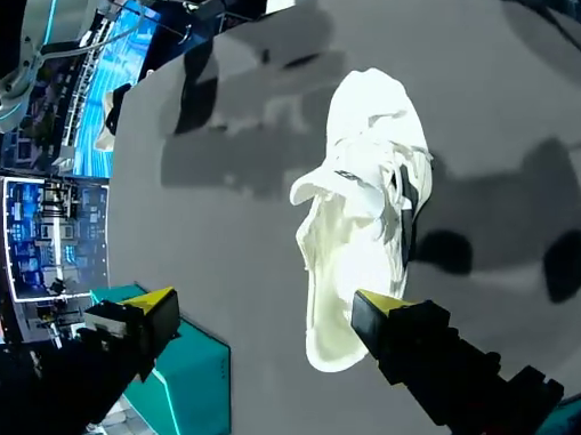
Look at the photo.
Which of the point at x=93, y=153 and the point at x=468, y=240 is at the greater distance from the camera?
the point at x=93, y=153
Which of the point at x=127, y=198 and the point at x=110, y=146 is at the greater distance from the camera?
the point at x=110, y=146
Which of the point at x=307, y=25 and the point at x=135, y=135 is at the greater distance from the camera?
the point at x=135, y=135
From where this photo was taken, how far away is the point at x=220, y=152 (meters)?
0.375 meters
